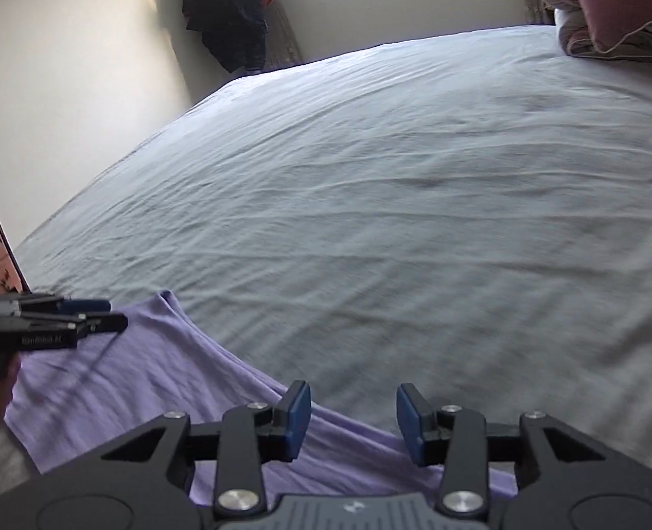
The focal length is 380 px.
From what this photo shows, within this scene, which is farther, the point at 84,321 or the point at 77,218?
the point at 77,218

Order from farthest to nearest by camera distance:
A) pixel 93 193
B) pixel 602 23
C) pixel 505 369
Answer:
pixel 93 193, pixel 602 23, pixel 505 369

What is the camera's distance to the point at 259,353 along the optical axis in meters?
0.242

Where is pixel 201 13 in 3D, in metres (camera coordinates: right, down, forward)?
(-0.857, -1.711, 2.087)

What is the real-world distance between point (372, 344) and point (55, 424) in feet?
0.932

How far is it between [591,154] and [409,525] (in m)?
0.375

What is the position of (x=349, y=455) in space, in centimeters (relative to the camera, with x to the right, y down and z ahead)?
(0.9, 8.1, 15.0)

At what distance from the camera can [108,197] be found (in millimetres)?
868

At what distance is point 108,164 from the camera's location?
1847mm

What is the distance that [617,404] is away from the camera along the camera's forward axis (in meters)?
0.128

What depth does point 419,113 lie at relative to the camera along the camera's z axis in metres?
0.516

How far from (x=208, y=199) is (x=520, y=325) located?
44.5 cm

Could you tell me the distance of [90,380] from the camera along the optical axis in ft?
0.921

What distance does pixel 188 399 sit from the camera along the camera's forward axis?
0.744ft

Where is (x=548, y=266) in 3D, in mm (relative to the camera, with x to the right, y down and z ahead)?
(140, -2, 213)

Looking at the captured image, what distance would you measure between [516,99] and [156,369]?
1.766 feet

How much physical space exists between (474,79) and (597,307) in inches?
22.23

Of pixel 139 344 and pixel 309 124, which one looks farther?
pixel 309 124

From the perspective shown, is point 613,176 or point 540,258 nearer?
point 540,258

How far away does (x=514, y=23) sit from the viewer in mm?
1754

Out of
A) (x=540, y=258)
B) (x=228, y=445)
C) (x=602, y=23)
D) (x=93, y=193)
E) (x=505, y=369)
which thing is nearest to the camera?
(x=228, y=445)

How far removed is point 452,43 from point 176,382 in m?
1.196

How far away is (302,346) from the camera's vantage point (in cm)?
23.2
